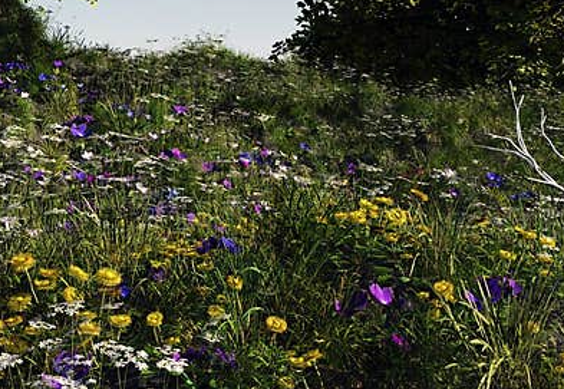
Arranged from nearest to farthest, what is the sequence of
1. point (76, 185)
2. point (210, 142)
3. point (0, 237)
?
point (0, 237), point (76, 185), point (210, 142)

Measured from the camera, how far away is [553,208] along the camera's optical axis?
595 centimetres

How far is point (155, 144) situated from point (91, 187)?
1433 mm

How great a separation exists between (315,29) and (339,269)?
304 inches

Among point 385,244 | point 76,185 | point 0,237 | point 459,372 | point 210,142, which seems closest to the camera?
point 459,372

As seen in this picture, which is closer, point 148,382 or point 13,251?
point 148,382

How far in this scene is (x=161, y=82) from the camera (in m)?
8.69

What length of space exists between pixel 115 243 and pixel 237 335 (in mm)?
1065

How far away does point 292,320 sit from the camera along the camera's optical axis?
325cm

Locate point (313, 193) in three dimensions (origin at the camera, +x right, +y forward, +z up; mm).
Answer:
(170, 4417, 9)

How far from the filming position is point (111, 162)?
6.39 meters

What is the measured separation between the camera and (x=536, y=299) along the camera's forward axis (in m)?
3.45

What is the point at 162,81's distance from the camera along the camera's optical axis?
8.79 m

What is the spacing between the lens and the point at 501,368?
2881 mm

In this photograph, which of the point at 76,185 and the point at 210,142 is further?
the point at 210,142

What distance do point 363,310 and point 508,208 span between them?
2.71 m

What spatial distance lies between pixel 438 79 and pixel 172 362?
767cm

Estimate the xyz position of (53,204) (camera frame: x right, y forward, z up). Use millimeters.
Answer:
(-1351, 5252, -52)

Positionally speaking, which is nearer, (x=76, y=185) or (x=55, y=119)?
(x=76, y=185)

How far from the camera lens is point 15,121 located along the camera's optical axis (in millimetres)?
6997

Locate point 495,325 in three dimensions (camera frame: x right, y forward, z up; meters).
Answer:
(0.76, 2.97, -0.46)

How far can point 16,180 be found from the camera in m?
5.69

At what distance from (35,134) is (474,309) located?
4734 millimetres
